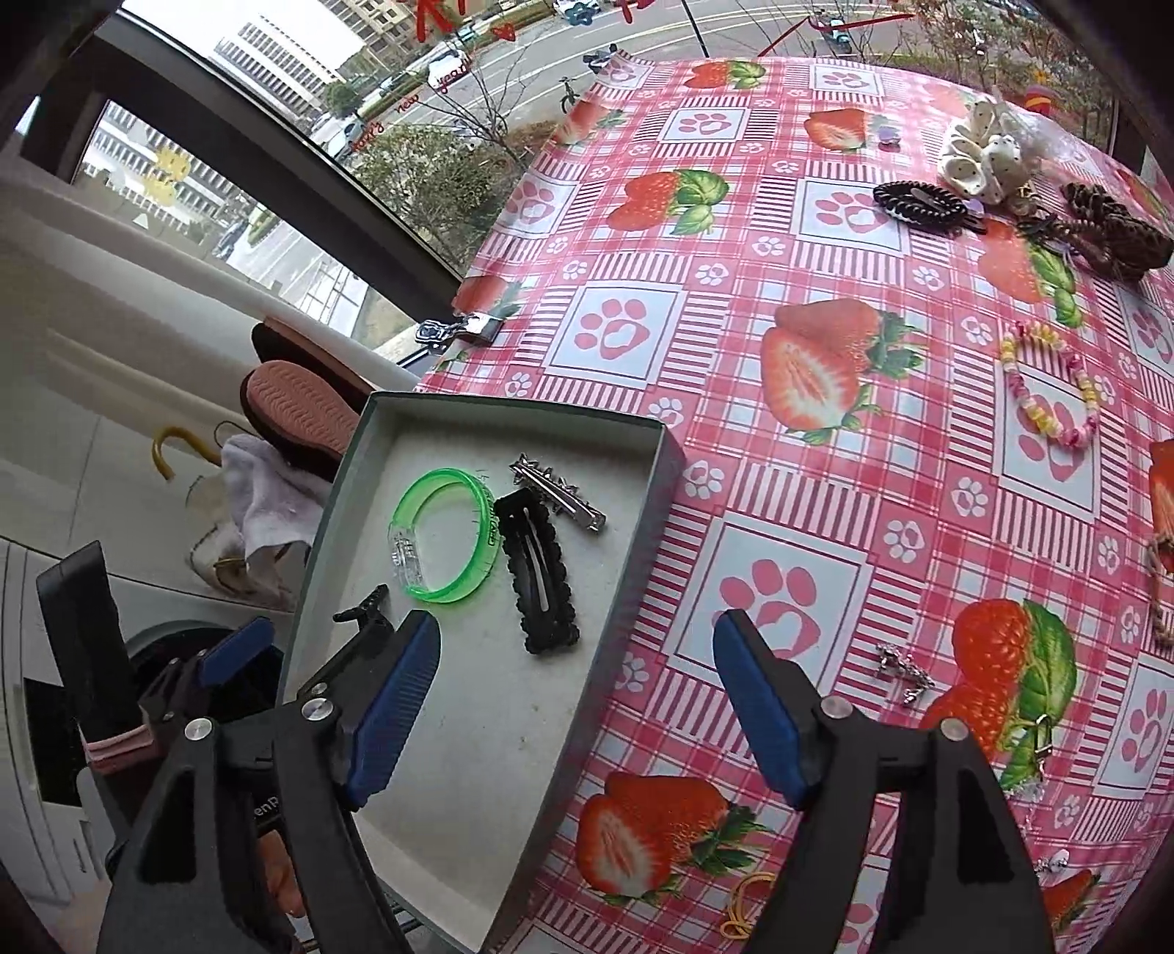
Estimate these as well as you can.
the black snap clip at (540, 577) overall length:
8.2 centimeters
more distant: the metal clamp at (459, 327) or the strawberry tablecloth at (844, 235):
the metal clamp
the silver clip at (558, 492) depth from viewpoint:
21.9 centimeters
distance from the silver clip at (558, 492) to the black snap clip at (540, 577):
4.2 centimeters
